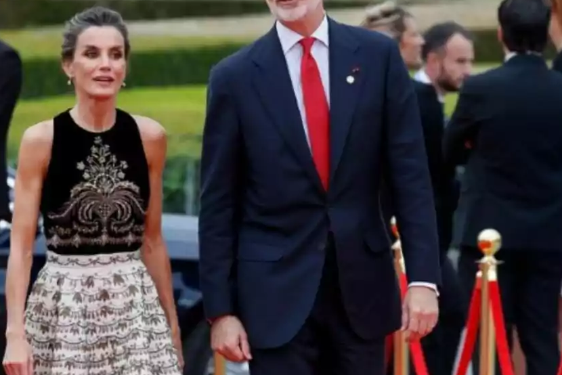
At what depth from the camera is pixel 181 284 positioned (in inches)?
678

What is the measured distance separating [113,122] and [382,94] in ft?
4.02

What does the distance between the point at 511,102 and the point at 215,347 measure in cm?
387

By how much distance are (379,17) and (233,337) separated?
5540 mm

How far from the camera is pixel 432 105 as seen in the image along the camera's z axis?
15.8 meters

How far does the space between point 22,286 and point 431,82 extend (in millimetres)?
4832

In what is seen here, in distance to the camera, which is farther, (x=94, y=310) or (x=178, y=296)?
(x=178, y=296)

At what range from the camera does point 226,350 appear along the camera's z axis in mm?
10750

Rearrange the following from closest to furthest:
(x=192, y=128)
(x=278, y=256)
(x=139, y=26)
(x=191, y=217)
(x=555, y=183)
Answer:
(x=278, y=256) < (x=555, y=183) < (x=191, y=217) < (x=192, y=128) < (x=139, y=26)

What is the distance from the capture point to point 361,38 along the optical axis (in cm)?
1097

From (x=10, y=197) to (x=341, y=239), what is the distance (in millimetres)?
6132

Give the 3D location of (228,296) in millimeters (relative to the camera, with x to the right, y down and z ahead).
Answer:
(-145, 302, 10773)

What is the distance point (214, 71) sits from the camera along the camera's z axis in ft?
35.7

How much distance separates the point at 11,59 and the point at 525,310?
2.47 m

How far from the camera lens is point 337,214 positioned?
1074cm

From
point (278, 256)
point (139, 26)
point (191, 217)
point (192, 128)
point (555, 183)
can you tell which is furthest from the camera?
point (139, 26)

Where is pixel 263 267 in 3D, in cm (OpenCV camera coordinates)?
(-5, 22, 1081)

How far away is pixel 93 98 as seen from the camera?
38.1 ft

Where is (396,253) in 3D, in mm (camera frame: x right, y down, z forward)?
(477, 273, 16097)

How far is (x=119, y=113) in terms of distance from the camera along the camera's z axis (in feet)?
39.0

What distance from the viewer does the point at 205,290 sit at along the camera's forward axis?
10757 millimetres

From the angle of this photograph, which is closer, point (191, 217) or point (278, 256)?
point (278, 256)

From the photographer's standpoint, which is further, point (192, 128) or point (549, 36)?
point (192, 128)
